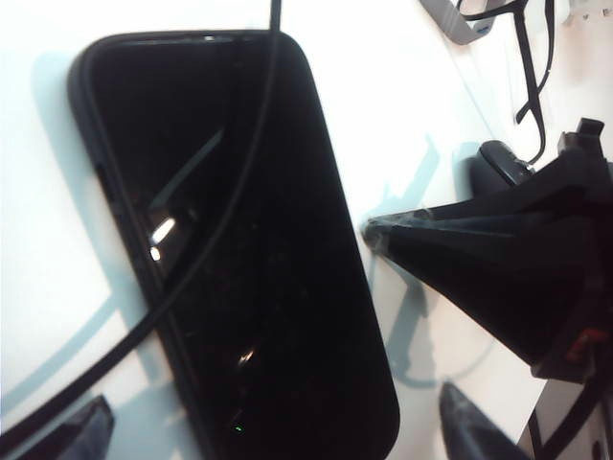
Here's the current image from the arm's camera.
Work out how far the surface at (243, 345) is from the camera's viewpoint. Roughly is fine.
13 centimeters.
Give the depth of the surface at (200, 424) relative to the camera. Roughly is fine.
12 centimeters.
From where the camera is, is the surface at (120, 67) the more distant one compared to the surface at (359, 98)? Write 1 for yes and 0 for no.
0
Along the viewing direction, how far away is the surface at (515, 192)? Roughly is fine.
17 centimeters.
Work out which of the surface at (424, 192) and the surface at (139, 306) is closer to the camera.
The surface at (139, 306).
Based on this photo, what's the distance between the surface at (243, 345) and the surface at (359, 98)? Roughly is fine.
12 centimeters.
